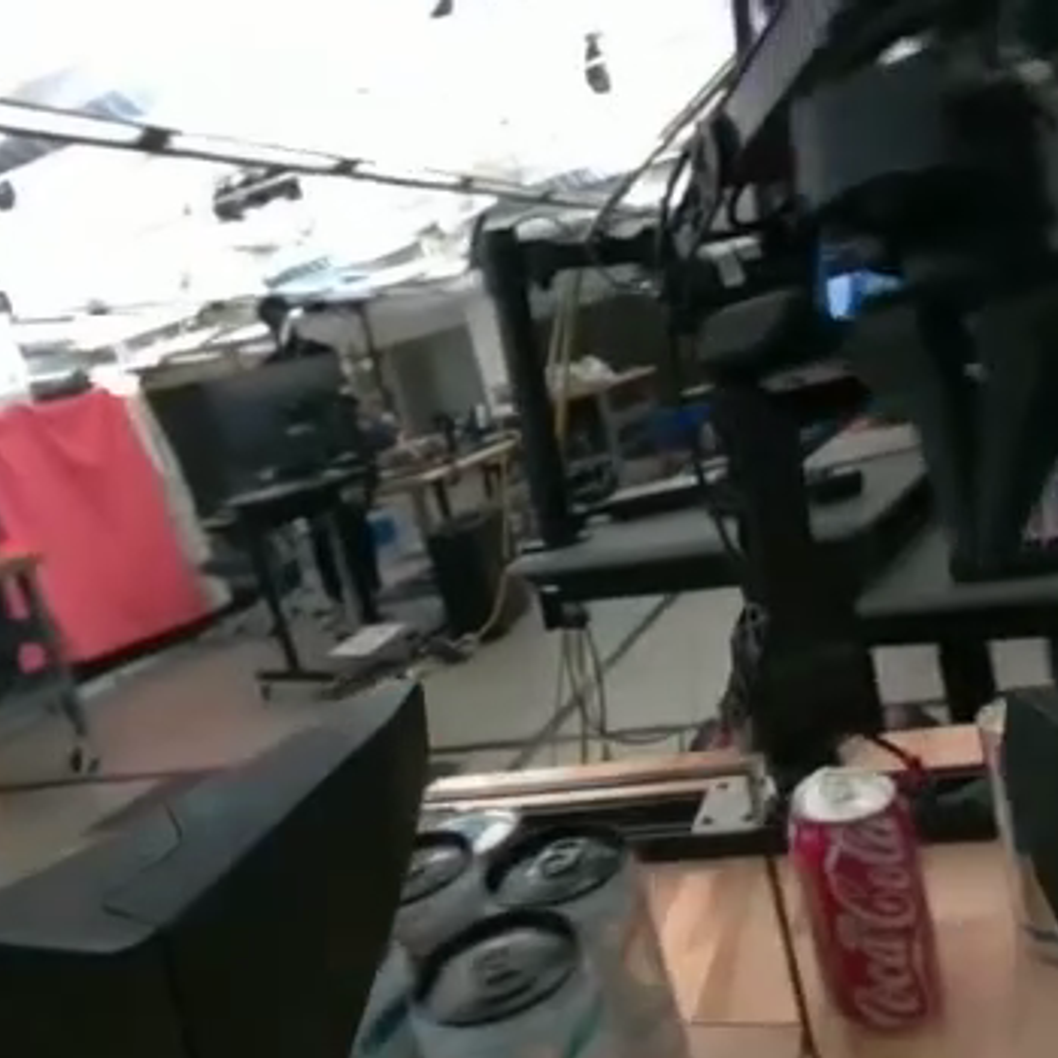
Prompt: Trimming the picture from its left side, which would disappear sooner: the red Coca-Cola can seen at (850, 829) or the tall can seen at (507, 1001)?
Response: The tall can

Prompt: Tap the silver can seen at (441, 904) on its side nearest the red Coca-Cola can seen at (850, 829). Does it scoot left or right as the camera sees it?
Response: Left

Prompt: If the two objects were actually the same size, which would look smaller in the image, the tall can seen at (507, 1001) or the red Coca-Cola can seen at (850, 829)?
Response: The red Coca-Cola can

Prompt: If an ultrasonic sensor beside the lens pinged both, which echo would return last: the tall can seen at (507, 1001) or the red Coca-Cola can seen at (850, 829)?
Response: The red Coca-Cola can

